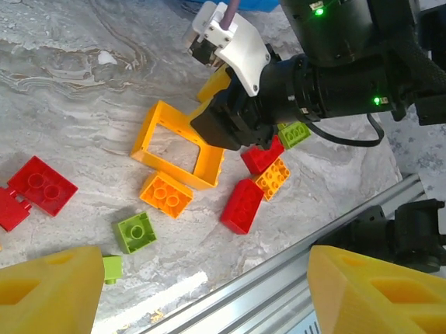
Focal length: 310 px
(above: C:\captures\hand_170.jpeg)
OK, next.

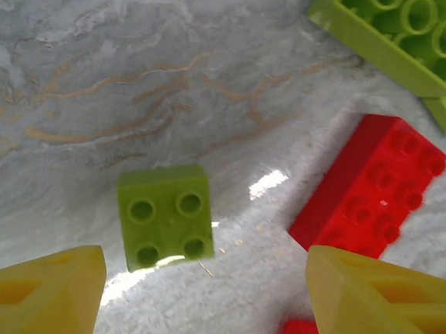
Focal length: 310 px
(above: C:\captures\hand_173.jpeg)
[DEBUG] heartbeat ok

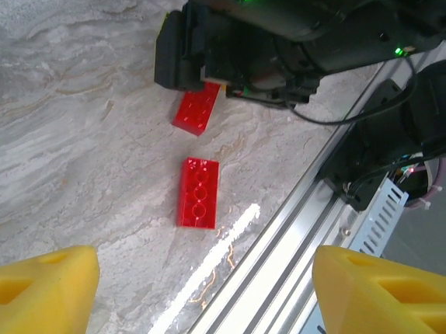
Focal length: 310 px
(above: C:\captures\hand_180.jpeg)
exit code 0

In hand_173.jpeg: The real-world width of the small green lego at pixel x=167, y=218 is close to 30 mm.
